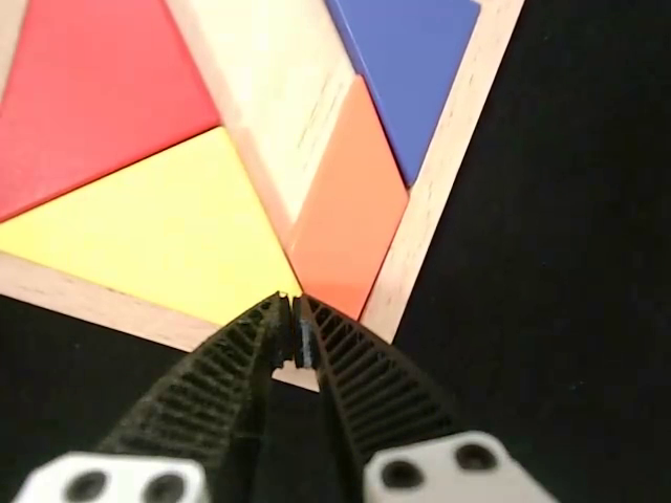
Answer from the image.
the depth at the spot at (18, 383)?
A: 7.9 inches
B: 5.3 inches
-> B
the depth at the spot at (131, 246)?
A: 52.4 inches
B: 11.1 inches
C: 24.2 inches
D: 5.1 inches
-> D
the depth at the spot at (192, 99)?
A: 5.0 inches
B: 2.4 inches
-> A
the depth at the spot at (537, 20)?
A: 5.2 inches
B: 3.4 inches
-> A
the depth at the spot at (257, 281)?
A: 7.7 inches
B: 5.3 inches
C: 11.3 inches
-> B
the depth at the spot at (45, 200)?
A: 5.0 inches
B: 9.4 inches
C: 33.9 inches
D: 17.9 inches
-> A
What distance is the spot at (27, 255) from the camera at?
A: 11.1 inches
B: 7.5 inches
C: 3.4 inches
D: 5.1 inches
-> D
